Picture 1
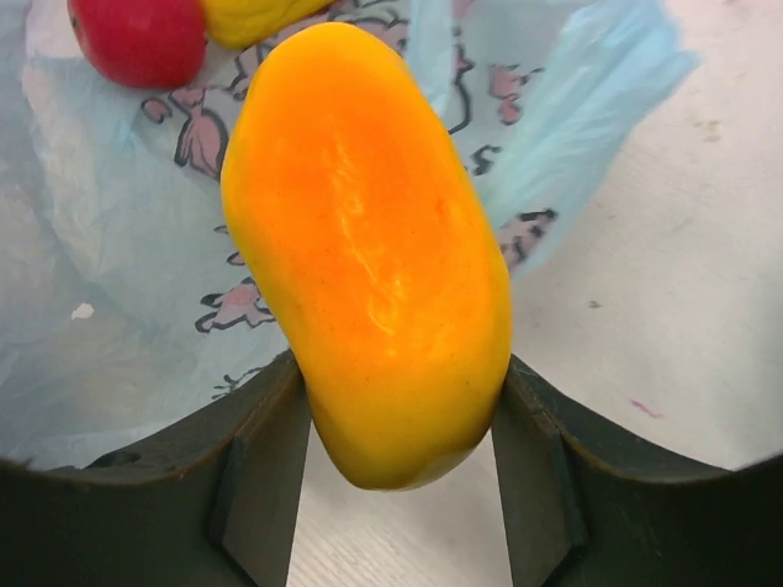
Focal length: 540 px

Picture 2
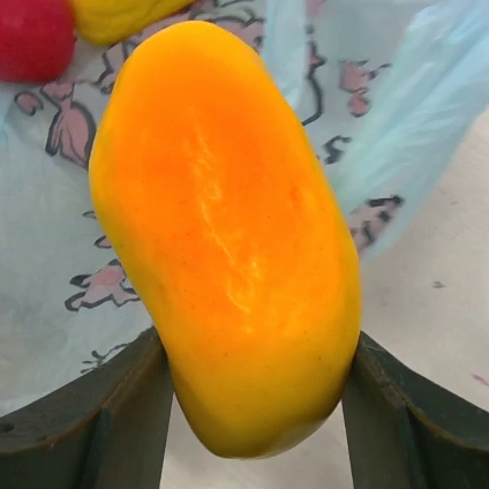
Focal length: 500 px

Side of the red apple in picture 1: left.
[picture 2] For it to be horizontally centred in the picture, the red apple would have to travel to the right.
